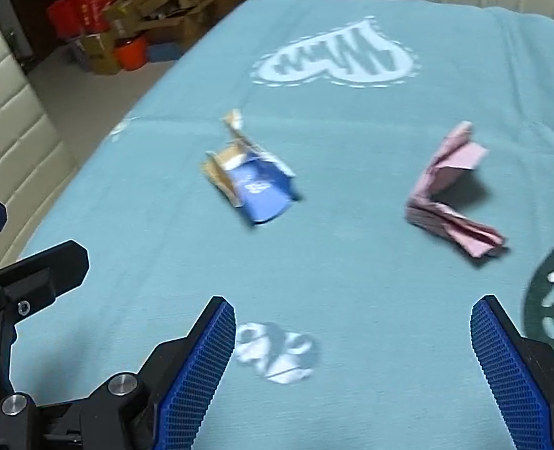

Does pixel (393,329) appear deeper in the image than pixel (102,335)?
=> no
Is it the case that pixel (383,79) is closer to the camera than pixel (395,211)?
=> no
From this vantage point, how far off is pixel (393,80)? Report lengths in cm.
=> about 34.5cm
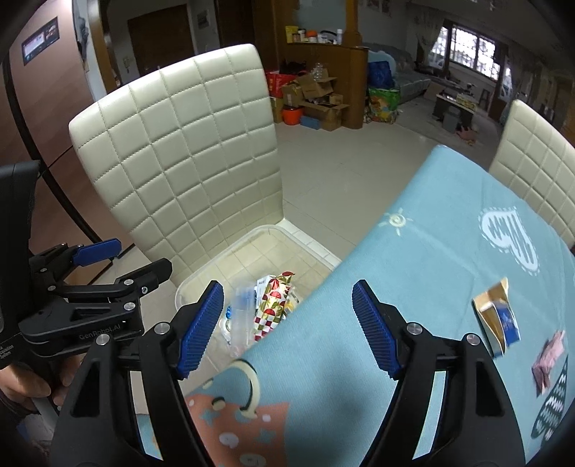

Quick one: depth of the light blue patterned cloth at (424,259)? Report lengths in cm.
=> about 22.3cm
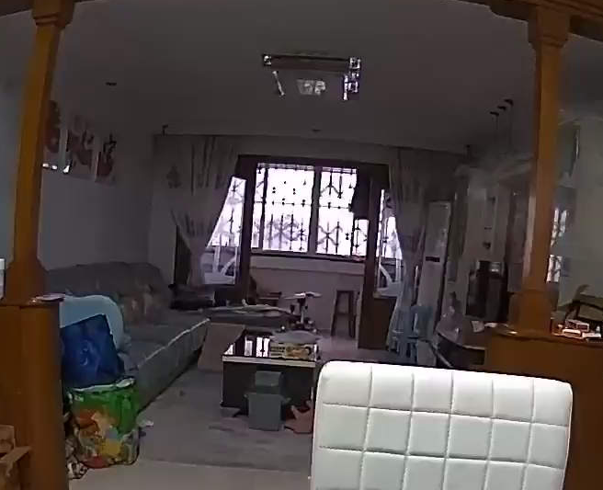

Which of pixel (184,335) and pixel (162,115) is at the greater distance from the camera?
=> pixel (162,115)
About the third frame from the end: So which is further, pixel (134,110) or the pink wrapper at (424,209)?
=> pixel (134,110)
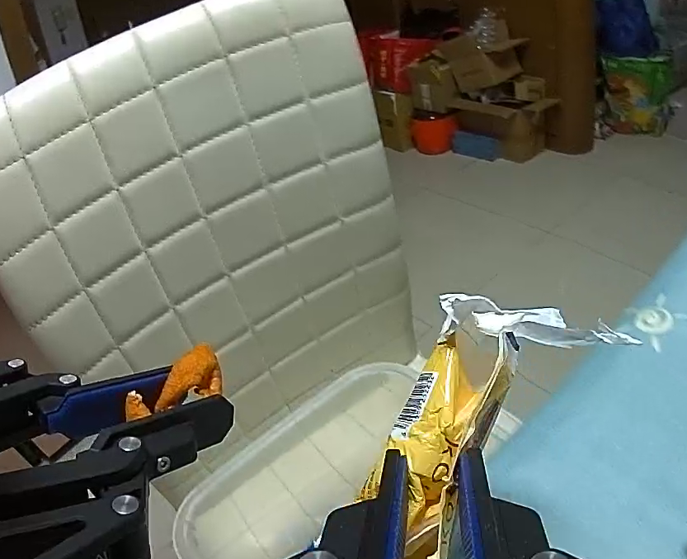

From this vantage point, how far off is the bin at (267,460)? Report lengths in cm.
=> about 43.0cm
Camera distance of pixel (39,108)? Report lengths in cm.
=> about 34.7cm
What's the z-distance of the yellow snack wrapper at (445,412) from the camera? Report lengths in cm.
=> about 12.2cm
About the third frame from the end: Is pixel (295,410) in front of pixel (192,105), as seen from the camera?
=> yes
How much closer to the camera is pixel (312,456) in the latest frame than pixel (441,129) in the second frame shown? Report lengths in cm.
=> 158.0cm
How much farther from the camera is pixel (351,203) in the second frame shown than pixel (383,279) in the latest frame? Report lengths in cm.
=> 76.8cm
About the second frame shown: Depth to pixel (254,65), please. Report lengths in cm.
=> about 34.3cm
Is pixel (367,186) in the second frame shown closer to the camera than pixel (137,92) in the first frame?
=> yes
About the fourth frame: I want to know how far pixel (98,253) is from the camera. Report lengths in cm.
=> about 40.1cm
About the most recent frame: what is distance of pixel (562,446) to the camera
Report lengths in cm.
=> about 20.6cm
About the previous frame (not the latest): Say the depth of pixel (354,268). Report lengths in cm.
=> about 508.8cm
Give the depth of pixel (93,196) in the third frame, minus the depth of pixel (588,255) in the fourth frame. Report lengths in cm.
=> 311.1cm
